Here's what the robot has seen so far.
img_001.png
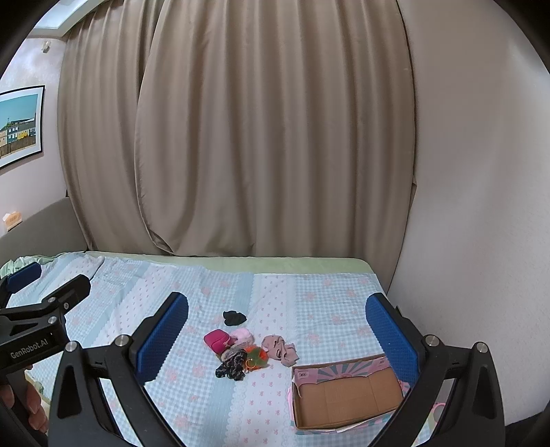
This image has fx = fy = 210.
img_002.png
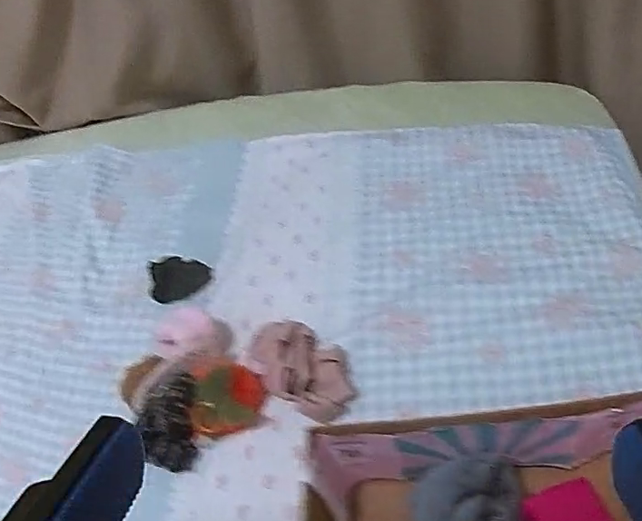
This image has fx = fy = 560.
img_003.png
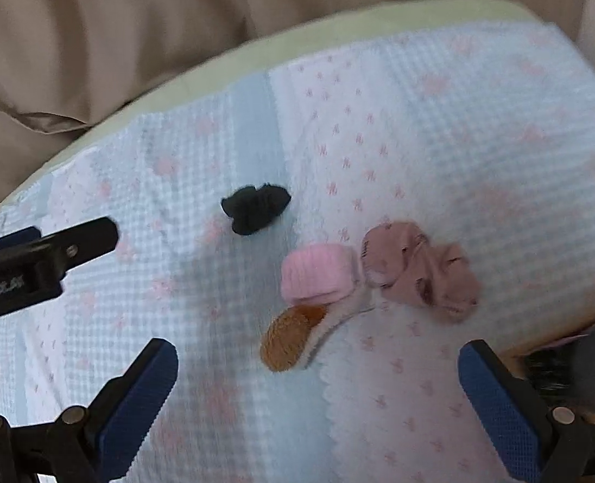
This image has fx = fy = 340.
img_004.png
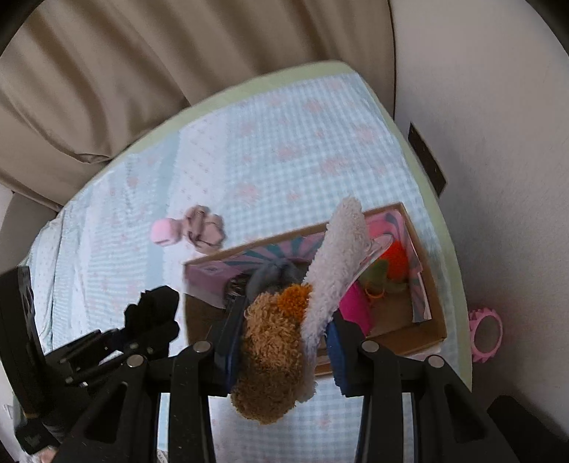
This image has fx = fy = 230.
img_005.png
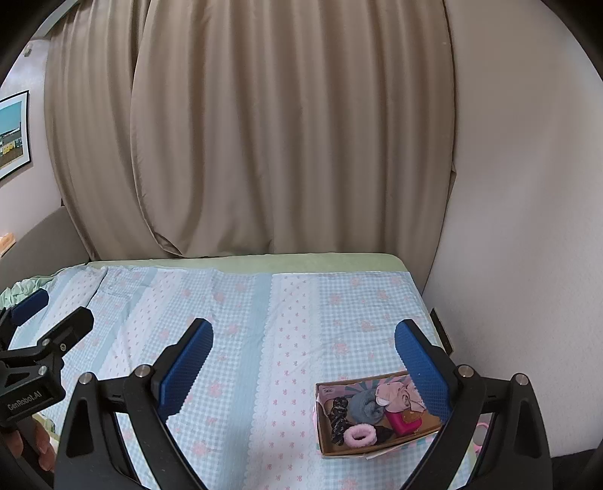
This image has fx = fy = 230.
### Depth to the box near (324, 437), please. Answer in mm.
approx. 367 millimeters

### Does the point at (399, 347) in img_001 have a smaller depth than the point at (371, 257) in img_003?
yes

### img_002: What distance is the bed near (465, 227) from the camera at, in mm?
approx. 622 millimeters

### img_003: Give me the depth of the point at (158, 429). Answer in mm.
approx. 330 millimeters

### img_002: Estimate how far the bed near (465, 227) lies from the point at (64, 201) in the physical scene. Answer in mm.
approx. 581 millimeters

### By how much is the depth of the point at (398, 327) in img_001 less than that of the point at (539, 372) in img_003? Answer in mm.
140 millimeters

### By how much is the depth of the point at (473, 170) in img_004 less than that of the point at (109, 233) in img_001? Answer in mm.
679 millimeters

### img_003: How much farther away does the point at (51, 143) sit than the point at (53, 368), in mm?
approx. 225 millimeters

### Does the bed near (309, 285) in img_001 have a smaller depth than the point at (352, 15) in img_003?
no

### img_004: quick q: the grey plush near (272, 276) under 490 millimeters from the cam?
yes

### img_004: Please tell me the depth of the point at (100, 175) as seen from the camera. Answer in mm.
approx. 741 millimeters

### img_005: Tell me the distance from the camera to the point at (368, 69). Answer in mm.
approx. 537 millimeters

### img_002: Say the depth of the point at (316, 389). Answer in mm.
approx. 505 millimeters

